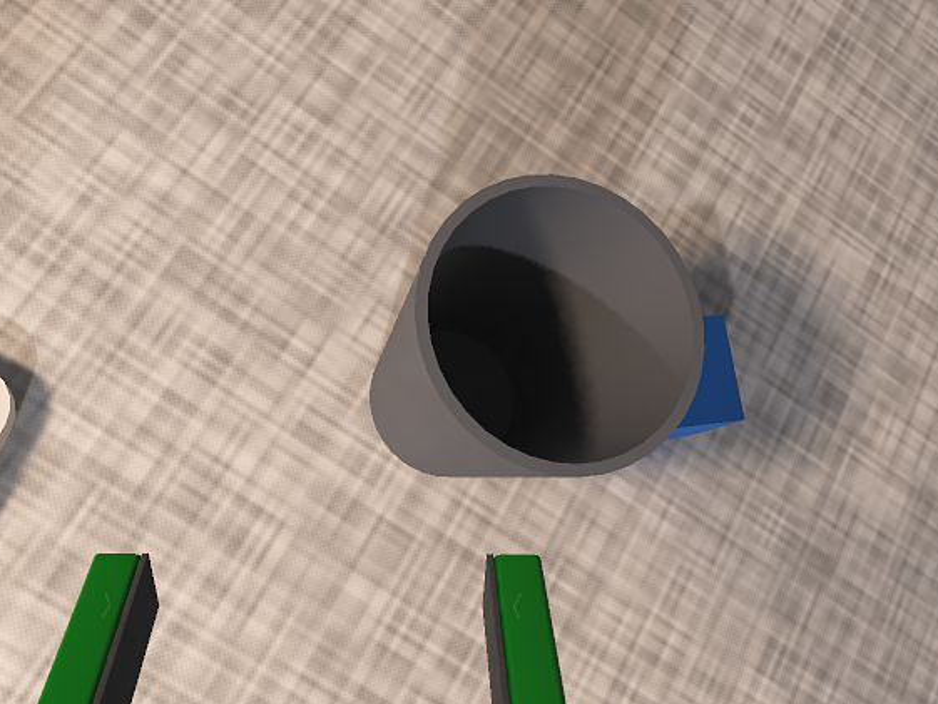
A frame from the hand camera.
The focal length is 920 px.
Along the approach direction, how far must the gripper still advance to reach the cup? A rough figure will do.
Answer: about 6 in
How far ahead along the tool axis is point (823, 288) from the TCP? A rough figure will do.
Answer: about 9 in
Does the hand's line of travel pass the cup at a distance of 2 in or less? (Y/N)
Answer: N
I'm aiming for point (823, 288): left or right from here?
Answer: right
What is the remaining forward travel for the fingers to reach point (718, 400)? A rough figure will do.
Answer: about 6 in
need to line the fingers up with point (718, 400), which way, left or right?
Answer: right
